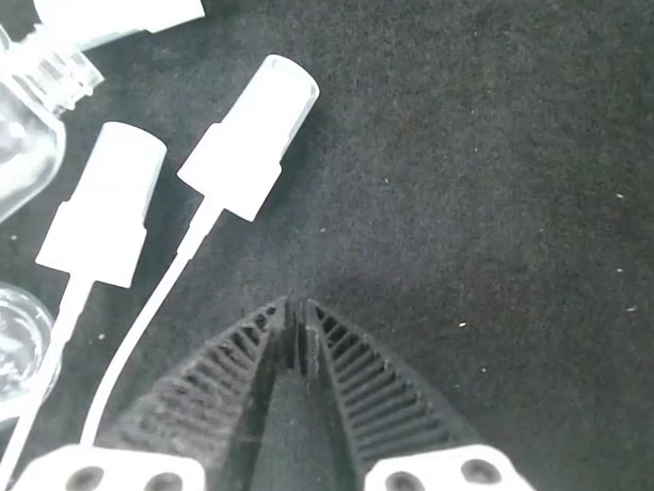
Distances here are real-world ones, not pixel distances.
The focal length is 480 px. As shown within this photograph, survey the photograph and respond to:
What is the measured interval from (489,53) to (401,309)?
0.081 m

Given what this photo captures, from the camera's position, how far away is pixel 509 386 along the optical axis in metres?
0.137

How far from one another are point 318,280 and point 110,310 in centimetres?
6.0

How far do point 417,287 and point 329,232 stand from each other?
0.099 ft

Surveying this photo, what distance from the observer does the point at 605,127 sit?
0.472 feet

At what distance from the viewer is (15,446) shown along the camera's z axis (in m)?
0.128

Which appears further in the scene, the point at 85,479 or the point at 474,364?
the point at 474,364

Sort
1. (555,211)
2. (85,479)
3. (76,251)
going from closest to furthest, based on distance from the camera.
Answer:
(85,479), (76,251), (555,211)

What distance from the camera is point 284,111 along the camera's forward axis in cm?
13.0

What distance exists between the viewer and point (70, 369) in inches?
5.37

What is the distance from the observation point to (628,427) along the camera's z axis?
0.138m

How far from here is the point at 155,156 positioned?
133 mm

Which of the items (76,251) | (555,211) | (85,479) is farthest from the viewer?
(555,211)

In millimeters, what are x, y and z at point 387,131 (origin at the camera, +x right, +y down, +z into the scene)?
(18, -34, 143)

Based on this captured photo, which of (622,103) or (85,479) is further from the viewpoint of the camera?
(622,103)

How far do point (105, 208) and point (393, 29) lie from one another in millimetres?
97

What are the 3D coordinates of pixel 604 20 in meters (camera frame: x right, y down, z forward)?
(0.084, -0.068, 0.147)

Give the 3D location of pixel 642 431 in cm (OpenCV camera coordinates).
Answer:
(8.9, 5.3, 13.8)

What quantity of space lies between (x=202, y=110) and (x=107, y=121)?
0.028 m

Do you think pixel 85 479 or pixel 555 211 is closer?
pixel 85 479

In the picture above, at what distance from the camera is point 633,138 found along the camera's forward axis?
0.471 ft

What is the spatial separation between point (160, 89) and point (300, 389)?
0.319 feet

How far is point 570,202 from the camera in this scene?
0.142 meters
